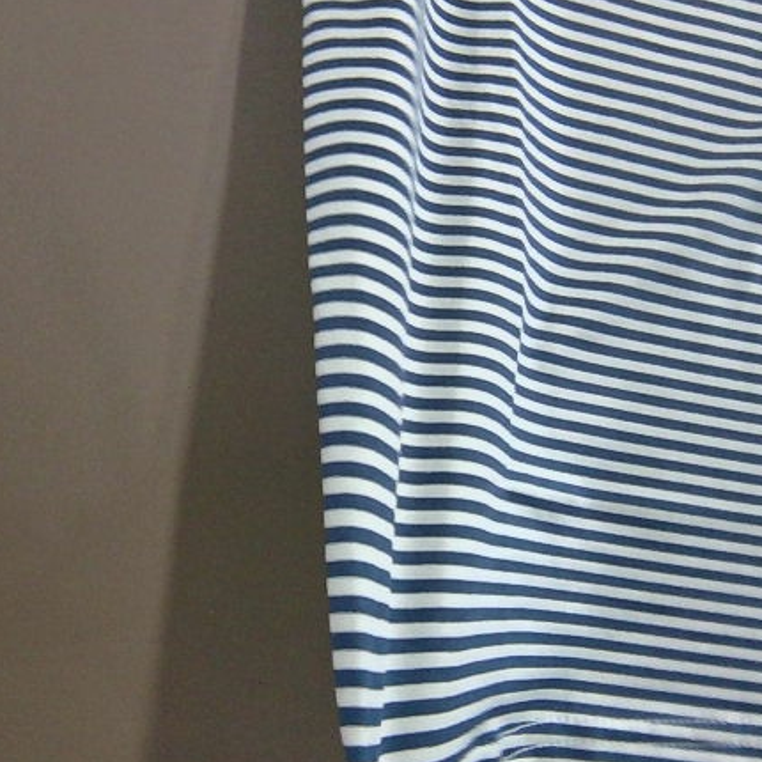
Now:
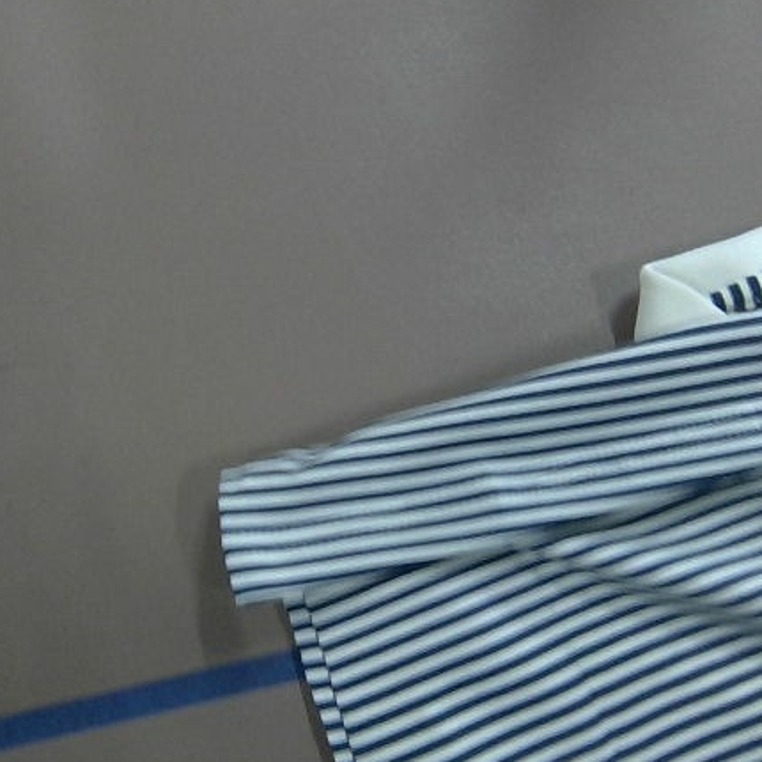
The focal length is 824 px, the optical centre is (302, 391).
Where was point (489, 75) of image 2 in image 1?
out of view
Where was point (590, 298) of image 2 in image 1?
out of view
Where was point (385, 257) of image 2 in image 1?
out of view
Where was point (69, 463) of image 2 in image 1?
out of view
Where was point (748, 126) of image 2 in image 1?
out of view
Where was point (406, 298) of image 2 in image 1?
out of view
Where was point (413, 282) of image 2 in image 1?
out of view
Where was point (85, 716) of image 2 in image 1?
out of view
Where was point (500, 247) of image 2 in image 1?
out of view
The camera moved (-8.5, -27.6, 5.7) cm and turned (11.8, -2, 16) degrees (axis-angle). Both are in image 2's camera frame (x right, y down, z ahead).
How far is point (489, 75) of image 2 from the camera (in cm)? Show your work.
Same point in image 1: out of view, so can't triangulate
Depth: about 32.8 cm
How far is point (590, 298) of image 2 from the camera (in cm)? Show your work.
Same point in image 1: out of view, so can't triangulate
Depth: about 29.9 cm
